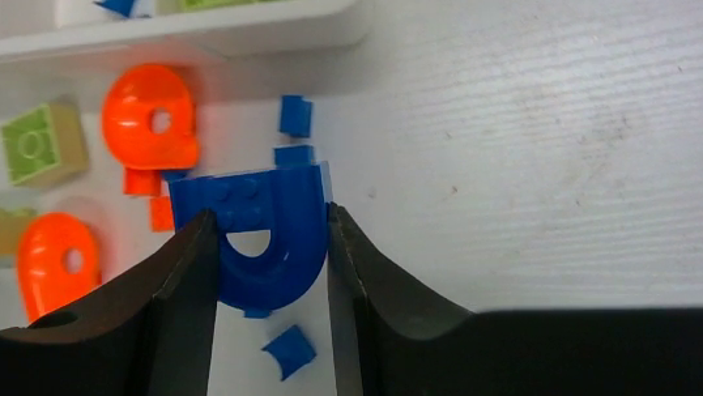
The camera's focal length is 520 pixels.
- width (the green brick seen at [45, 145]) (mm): 37
